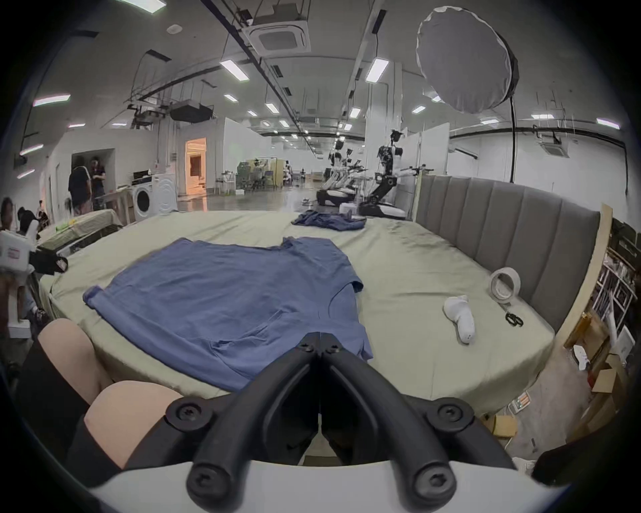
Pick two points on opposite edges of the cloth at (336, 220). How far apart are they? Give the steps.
Physical span ≈ 35.0 cm
Edge pixels: (296, 218), (365, 222)
Span in the image = √((365 - 296)² + (222 - 218)²) = 69 px
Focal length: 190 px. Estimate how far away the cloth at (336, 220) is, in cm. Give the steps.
Depth = focal length × physical span / span in the image = 190 × 35.0 / 69 = 96.4 cm
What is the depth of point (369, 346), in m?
0.261
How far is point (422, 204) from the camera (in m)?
1.113
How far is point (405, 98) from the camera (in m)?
5.213
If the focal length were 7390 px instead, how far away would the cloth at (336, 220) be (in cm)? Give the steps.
Depth = focal length × physical span / span in the image = 7390 × 35.0 / 69 = 3748.6 cm
